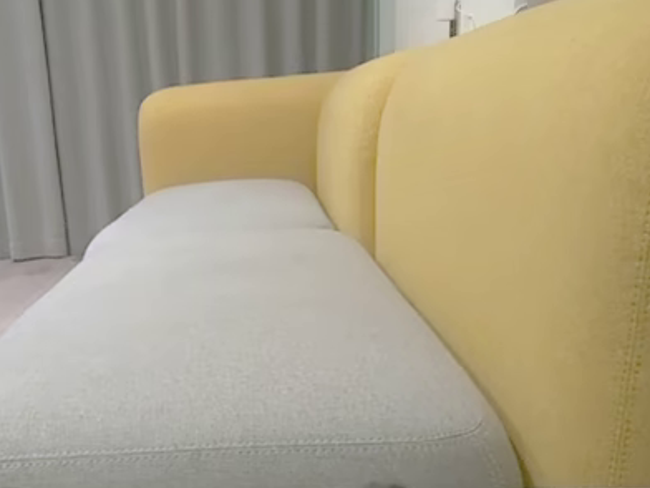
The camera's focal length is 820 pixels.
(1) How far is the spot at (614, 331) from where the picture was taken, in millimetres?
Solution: Somewhere near 636 millimetres.
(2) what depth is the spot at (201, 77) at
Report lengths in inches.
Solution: Close to 154.0 inches.
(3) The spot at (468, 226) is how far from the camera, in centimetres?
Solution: 97.7 centimetres, roughly.
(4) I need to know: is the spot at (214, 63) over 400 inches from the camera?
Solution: No.
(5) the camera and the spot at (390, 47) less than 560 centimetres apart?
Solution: Yes.
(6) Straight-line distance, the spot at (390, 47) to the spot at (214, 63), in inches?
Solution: Estimated: 33.8 inches.
